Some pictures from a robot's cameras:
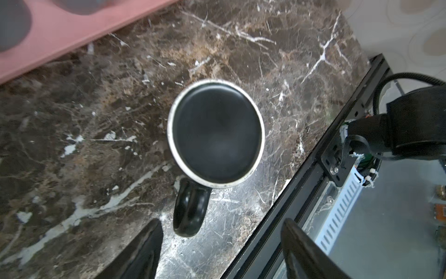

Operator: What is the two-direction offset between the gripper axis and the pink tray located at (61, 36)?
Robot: Jog 6.7in to the left and 4.2in up.
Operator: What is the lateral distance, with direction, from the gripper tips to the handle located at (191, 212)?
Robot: 0.9in to the left, roughly.
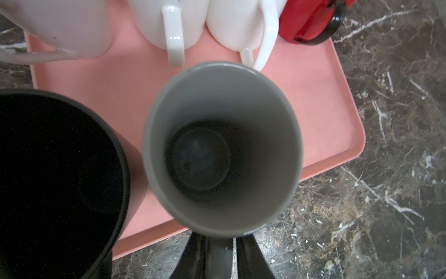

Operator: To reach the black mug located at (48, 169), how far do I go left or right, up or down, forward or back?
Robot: 5.2in to the left, 0.6in up and 1.5in forward to reach the black mug located at (48, 169).
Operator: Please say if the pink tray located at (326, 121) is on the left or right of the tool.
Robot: It's right for the pink tray located at (326, 121).
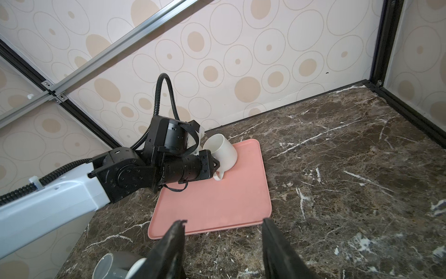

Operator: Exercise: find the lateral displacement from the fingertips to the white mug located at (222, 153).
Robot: Should be 0.1in to the right.
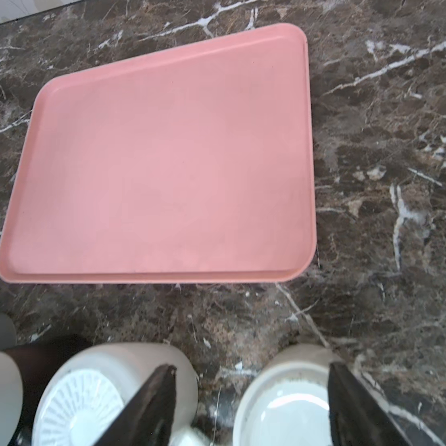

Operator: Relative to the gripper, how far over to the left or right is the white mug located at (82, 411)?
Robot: Probably 4.2in to the left.
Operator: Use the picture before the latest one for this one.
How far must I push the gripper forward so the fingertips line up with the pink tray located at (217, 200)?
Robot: I'd say 10.5in.
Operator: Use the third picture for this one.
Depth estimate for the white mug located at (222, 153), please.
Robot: 19.0in.
